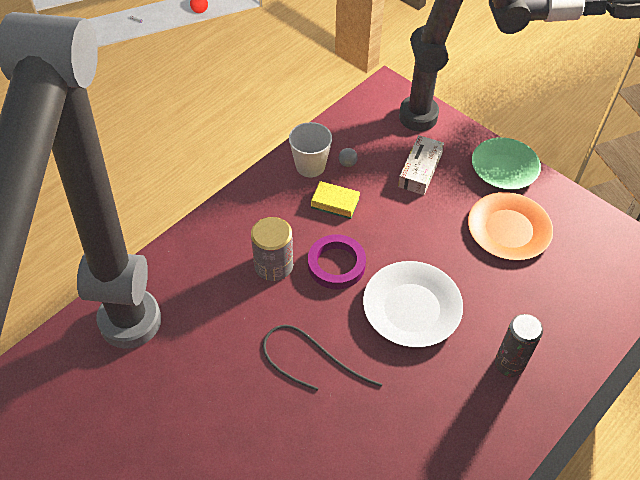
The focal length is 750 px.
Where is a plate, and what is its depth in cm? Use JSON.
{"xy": [413, 304], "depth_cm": 138.3}
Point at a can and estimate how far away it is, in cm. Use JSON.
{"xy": [272, 248], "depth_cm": 132.7}
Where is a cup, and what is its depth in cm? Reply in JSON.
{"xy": [310, 142], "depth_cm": 157.0}
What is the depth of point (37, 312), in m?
2.218
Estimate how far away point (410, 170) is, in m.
1.530
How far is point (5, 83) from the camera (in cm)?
277.9
